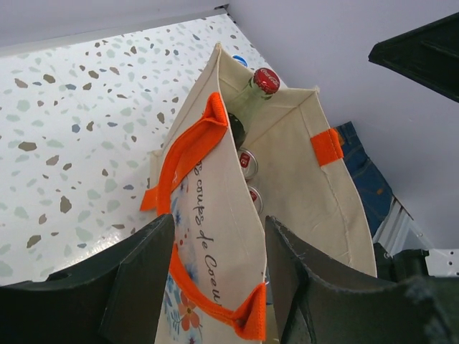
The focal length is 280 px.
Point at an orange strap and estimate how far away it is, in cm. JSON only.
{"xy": [325, 142], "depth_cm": 33.1}
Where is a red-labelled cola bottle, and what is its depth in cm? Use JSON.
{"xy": [242, 107], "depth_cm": 31.9}
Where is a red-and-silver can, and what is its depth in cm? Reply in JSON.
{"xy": [249, 164], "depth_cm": 41.3}
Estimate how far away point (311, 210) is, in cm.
36.0
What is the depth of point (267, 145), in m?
0.419
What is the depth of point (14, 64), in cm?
43.8
